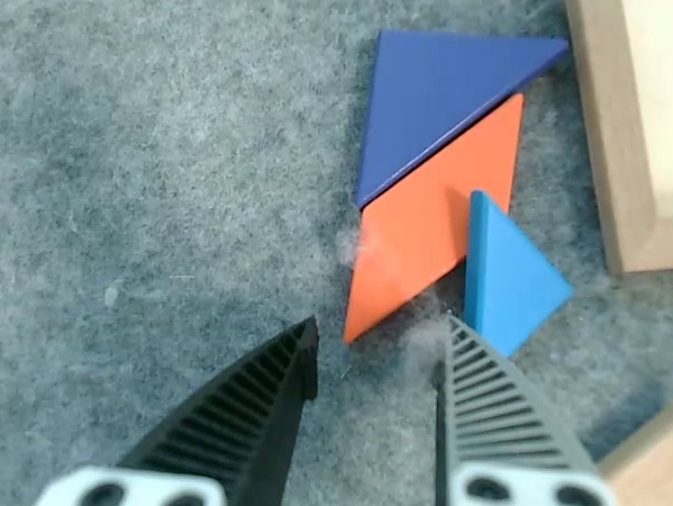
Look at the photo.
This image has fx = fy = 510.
Question: For the log: distance between the spot at (232,179) and the carpet at (141,154)?
Answer: Estimated: 0.030 metres.

Question: What's the camera depth reading for the carpet at (141,154)?
Answer: Estimated at 0.150 metres.

Question: Tell me the distance from the viewpoint to the spot at (30,331).
Answer: It's 0.151 metres away.

Question: Give me the range from the camera to the spot at (620,318).
Answer: The spot at (620,318) sits about 0.125 metres away.

Question: How far back from the lens is the dark blue triangle at (443,92)?
Answer: About 0.128 metres from the camera.

Question: How far is it from the spot at (435,52) over to the dark blue triangle at (443,92)?
Answer: It's about 0.011 metres.

